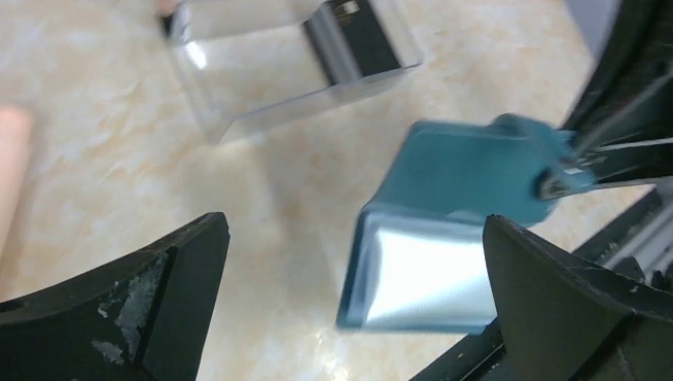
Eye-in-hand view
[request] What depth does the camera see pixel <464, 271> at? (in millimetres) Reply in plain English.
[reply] The distance from the camera to pixel <464, 271> is 261 mm.
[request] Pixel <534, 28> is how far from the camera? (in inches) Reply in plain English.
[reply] Pixel <534, 28> lies at roughly 23.9 in from the camera.
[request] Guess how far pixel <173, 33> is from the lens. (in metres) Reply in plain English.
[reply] Pixel <173, 33> appears at a camera distance of 0.361 m.
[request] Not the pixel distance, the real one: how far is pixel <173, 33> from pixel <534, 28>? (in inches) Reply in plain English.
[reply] Pixel <173, 33> and pixel <534, 28> sit about 19.4 in from each other.
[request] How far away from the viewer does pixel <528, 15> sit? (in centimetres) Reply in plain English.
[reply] From the viewpoint of this photo, pixel <528, 15> is 60.7 cm away.
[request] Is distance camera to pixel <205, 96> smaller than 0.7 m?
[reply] Yes.
